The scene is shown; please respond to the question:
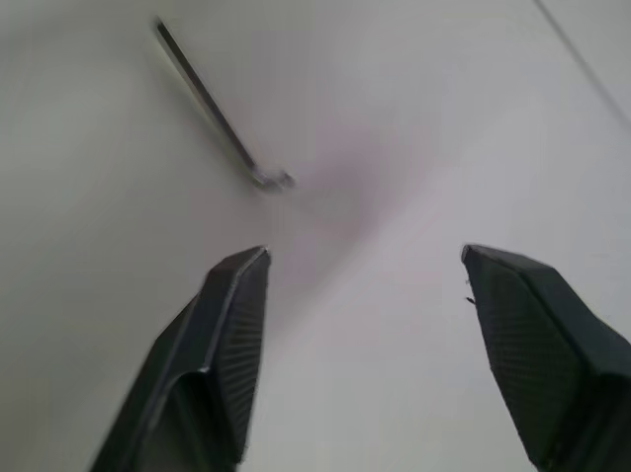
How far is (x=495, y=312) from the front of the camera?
8.3cm

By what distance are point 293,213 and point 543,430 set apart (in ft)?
0.306

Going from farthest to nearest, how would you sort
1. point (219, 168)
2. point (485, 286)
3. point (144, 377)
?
point (219, 168), point (485, 286), point (144, 377)

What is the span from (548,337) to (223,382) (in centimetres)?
5.4

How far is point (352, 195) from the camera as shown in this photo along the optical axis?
0.146m

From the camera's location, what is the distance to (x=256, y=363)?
0.261ft

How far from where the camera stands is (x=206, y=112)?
0.431 feet

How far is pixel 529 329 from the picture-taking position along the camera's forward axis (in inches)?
2.74

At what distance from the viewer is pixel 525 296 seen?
71 mm

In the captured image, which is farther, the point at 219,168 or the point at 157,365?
the point at 219,168

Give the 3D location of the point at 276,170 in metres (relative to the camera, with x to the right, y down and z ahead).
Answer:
(-0.014, -0.023, 0.137)

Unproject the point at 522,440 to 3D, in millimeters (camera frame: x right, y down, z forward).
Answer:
(39, 38, 73)

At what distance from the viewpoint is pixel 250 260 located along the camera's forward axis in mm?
84

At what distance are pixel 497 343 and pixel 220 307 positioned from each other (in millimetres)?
57

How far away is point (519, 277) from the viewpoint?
73 mm

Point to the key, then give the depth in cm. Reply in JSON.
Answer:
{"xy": [212, 108], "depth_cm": 13.2}
